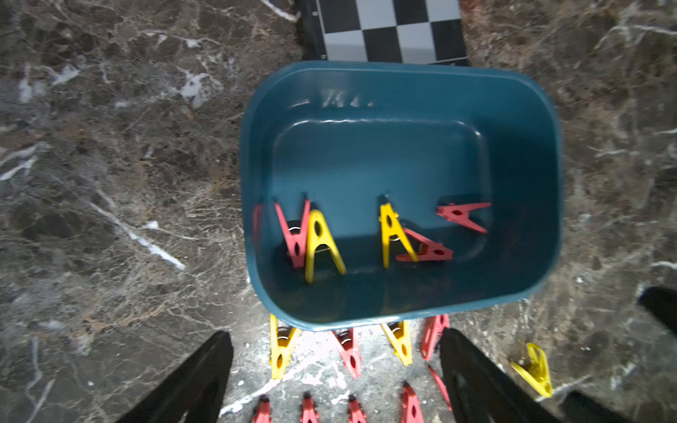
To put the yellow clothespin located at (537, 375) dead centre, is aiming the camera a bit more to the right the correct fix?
yes
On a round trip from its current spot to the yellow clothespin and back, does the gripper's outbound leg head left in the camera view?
no
